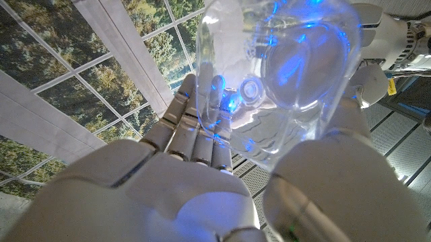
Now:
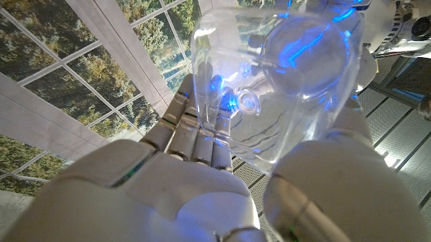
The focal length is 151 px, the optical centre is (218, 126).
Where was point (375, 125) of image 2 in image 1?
[381, 139]
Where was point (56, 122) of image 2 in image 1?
[64, 129]
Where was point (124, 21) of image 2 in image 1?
[135, 35]
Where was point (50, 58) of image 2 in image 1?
[63, 68]
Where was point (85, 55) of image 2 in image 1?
[97, 65]
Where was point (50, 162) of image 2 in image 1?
[55, 167]
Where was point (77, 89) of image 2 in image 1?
[87, 97]
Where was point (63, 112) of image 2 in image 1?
[72, 119]
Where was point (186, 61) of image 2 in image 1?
[192, 72]
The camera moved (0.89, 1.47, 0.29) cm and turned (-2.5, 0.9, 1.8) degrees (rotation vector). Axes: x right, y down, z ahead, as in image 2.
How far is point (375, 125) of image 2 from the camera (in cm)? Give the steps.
In image 1: (381, 139)
Lens distortion: small
With the camera's turn undone = (381, 139) rotated by (2.5, -0.9, -1.8) degrees = (376, 127)
Parallax in y = 127 − 125 = 2 px, too small to triangulate
Depth ≈ 148.5 cm
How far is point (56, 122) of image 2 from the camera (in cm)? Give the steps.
In image 1: (64, 129)
Lens distortion: small
With the camera's turn undone = (64, 129) rotated by (2.5, -0.9, -1.8) degrees = (59, 127)
Parallax in y = 127 − 122 = 5 px, too small to triangulate
Depth ≈ 50.4 cm
